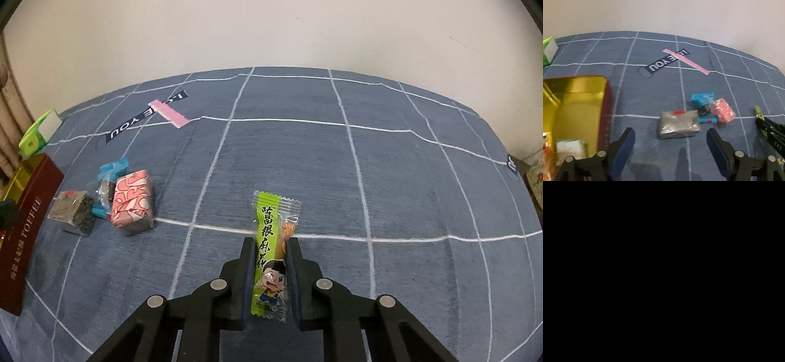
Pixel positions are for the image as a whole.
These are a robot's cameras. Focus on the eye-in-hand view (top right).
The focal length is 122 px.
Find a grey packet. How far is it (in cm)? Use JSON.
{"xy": [679, 124], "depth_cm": 17.2}
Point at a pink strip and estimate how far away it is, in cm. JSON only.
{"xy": [688, 61], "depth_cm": 30.2}
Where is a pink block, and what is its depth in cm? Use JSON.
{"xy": [724, 113], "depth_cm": 20.0}
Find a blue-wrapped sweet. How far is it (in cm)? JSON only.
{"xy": [702, 99], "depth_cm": 20.6}
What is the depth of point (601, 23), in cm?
31.7
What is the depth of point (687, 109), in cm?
22.1
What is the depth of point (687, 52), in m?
0.329
